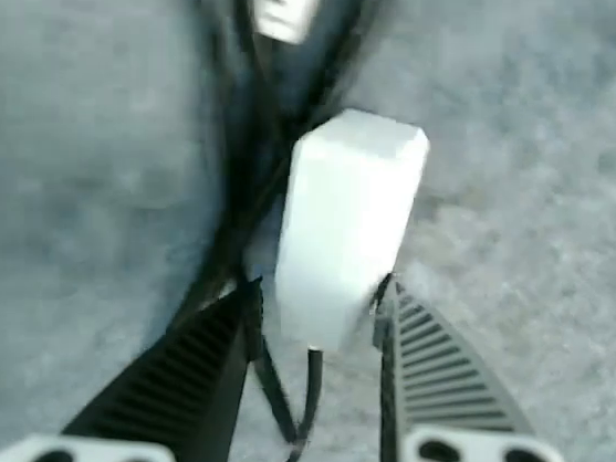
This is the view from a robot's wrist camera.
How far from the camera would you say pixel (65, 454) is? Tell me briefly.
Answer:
The camera sees pixel (65, 454) at a depth of 7.3 cm.
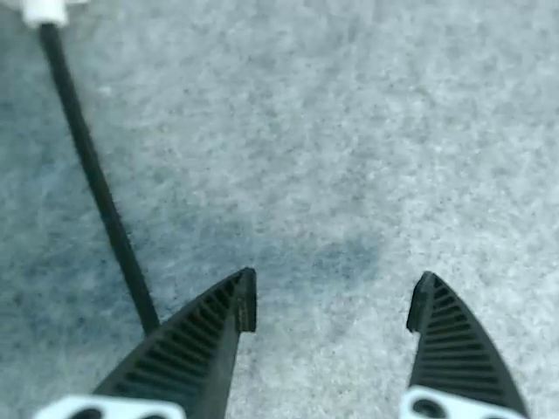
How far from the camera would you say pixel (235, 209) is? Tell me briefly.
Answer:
The camera sees pixel (235, 209) at a depth of 13.5 cm.
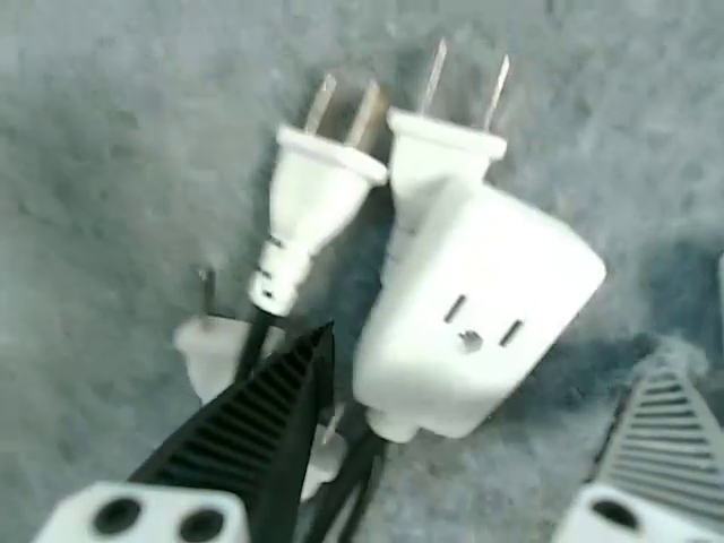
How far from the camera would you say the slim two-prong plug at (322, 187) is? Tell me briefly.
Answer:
The camera sees the slim two-prong plug at (322, 187) at a depth of 11.0 cm.
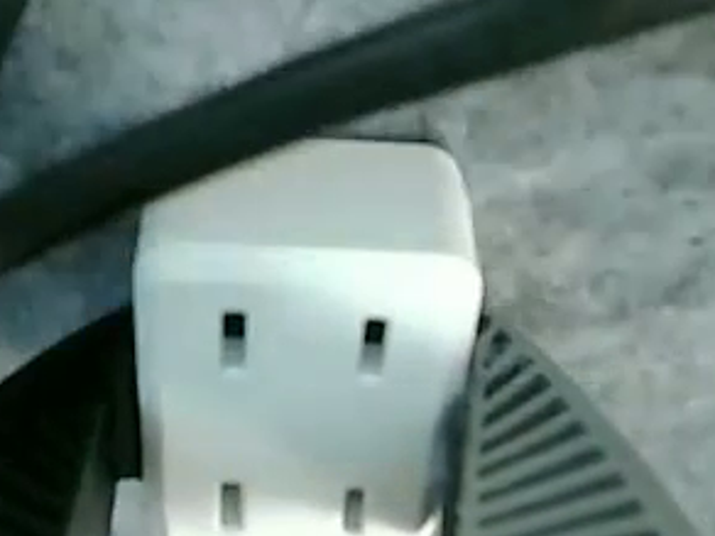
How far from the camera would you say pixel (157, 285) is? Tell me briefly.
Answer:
The camera sees pixel (157, 285) at a depth of 11.1 cm.
